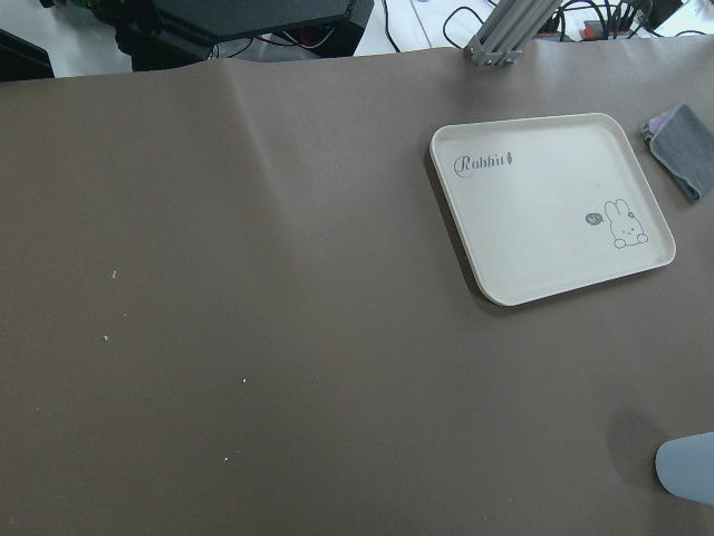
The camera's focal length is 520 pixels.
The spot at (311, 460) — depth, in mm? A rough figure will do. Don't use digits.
four hundred forty-seven millimetres
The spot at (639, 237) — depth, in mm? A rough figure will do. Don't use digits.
six hundred sixty-one millimetres
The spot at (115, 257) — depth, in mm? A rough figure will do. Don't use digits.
four hundred forty-nine millimetres
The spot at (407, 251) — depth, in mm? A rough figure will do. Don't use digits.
five hundred forty-six millimetres
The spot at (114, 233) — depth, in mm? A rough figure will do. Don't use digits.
four hundred fifty-five millimetres
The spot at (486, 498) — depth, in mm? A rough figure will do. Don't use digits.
four hundred eighty-six millimetres
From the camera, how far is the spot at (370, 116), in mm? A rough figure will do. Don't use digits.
five hundred eighty-eight millimetres
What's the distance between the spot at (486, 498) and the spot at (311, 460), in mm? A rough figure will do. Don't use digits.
one hundred seventy-two millimetres
